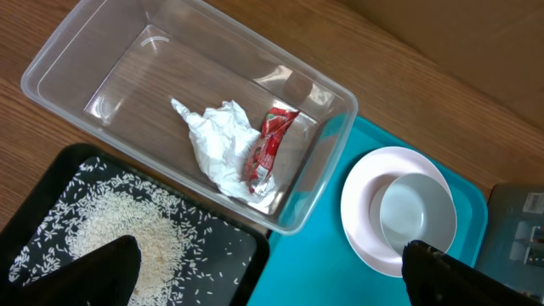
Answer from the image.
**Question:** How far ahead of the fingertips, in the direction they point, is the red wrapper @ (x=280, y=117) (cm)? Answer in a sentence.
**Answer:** The fingertips would come level with the red wrapper @ (x=280, y=117) after a forward move of 30.4cm.

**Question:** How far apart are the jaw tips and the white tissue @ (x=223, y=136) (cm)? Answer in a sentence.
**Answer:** Measured from the fingertips, the white tissue @ (x=223, y=136) is 26.4cm away.

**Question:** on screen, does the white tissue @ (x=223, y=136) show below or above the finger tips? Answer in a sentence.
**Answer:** The white tissue @ (x=223, y=136) appears above the finger tips in the camera image.

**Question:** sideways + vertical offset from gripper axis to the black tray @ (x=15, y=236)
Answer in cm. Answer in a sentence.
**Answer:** In gripper coordinates, pointing the fingers straight at the black tray @ (x=15, y=236) calls for a shift of 29.5cm to the left and 15.1cm down.

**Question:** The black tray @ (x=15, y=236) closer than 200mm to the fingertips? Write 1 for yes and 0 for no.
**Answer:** 0

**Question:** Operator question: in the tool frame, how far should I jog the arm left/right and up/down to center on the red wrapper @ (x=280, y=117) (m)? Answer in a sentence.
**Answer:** The alignment correction needed for the red wrapper @ (x=280, y=117) in gripper coordinates is 0.010m to the right and 0.054m down.

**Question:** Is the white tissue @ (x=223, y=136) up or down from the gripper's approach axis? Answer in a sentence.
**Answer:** To aim directly at the white tissue @ (x=223, y=136), the end effector must shift, in its own frame, down.

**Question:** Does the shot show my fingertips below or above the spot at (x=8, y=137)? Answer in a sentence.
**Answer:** In the shot, the fingertips are below the spot at (x=8, y=137).

